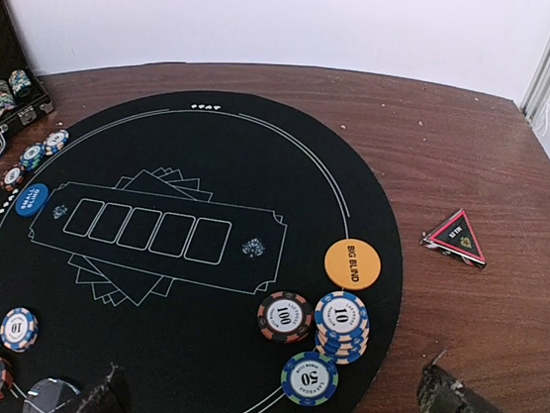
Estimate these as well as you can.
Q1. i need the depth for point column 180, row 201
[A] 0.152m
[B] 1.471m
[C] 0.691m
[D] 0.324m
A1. D

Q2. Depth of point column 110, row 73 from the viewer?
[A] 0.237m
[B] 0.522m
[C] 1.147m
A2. B

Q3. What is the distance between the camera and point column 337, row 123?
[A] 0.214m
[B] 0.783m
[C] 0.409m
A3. C

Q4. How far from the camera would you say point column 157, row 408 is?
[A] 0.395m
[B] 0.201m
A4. B

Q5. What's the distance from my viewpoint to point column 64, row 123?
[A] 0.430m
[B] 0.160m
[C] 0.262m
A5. A

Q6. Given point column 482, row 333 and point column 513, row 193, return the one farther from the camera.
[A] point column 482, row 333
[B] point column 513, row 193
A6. B

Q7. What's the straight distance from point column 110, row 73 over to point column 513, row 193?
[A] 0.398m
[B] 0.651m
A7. B

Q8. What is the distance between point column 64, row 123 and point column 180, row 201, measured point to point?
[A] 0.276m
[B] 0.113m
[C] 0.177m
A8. A

